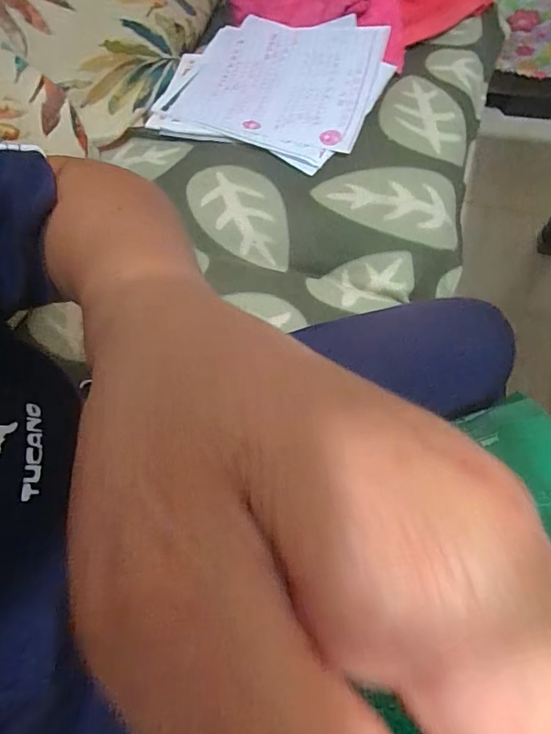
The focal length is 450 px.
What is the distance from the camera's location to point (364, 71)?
23.56 inches

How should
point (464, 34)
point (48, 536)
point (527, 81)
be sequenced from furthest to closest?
point (527, 81)
point (464, 34)
point (48, 536)

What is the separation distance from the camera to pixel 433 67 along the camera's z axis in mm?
626

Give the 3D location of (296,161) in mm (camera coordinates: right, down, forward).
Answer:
(30, -294, 602)

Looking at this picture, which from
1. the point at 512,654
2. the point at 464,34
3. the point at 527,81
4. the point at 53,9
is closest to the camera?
the point at 512,654

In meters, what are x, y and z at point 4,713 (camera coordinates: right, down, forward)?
(-0.091, 0.115, 0.173)

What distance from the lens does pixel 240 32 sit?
676 millimetres

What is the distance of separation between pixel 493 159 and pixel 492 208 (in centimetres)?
12.8

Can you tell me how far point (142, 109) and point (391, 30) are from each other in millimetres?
403

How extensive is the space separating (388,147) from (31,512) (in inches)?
23.68

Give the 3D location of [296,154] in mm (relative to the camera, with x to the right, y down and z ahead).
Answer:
(31, -305, 601)

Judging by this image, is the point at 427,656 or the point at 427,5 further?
the point at 427,5

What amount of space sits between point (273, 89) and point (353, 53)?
0.428 ft

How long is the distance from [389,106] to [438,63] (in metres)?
0.13

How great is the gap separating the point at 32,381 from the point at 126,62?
67.9cm

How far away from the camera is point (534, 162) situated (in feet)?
3.37

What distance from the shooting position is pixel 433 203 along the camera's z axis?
567mm

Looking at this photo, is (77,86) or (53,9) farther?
(77,86)

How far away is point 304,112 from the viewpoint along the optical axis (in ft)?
2.04

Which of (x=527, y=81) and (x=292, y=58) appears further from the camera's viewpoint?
(x=527, y=81)

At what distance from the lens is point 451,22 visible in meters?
0.64

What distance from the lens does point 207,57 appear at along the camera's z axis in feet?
2.29

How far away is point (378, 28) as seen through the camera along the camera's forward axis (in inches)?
23.17
